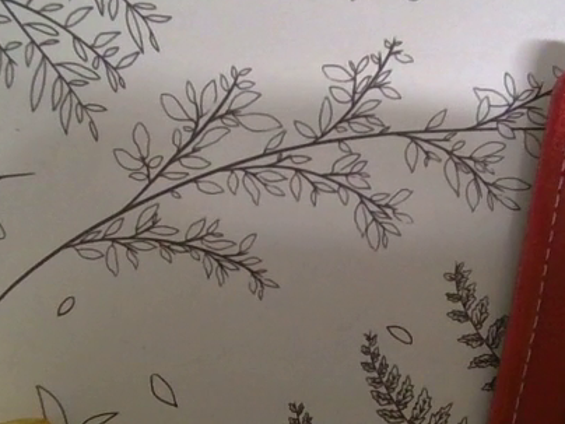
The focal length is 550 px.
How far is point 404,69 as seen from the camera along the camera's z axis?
93 mm

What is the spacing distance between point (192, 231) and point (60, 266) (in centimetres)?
2.3

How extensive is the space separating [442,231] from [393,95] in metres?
0.025

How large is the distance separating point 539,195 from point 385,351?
0.038 meters

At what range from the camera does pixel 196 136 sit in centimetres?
9.4

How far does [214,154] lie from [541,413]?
0.073m

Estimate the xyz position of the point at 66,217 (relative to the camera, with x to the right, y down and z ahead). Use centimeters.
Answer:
(-3.6, 0.1, 9.5)

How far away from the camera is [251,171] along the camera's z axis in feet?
0.309

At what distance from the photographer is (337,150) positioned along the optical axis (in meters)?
0.094

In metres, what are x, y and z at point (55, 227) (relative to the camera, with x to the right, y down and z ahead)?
(-0.038, 0.003, 0.095)

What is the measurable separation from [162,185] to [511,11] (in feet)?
0.219

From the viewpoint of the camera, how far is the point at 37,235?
0.311 ft

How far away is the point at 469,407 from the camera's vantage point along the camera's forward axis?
0.095 m

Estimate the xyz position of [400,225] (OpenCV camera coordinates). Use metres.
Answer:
(0.021, 0.002, 0.094)

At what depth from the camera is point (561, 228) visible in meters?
0.089

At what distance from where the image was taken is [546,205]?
0.292ft

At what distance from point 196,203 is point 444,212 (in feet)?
0.141

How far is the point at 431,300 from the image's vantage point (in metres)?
0.095
